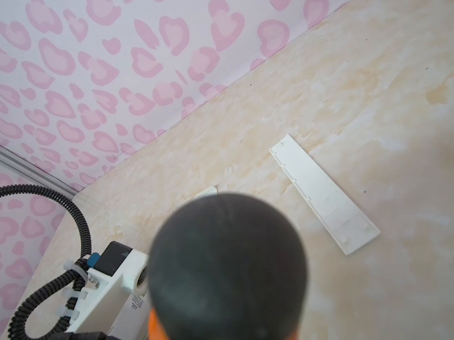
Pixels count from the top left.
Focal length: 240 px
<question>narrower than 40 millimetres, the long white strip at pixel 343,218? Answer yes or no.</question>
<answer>Yes.</answer>
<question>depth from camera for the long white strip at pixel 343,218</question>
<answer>The estimated depth of the long white strip at pixel 343,218 from the camera is 197 millimetres.</answer>
